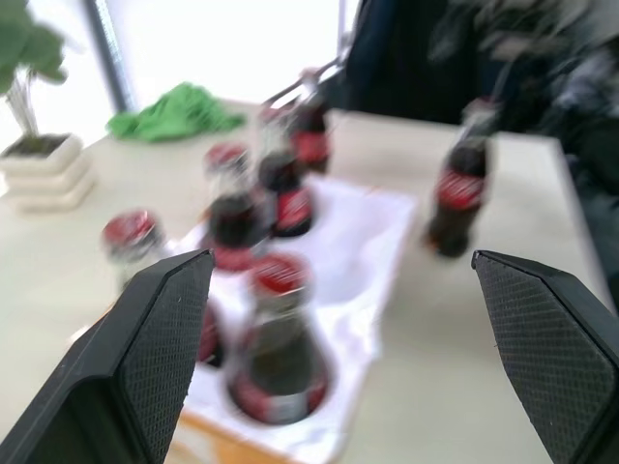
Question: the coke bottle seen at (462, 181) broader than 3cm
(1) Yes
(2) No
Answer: 1

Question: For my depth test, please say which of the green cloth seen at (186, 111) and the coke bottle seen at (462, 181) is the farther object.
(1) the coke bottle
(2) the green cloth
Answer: 2

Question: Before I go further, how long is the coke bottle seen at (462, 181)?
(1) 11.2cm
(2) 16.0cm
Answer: 2

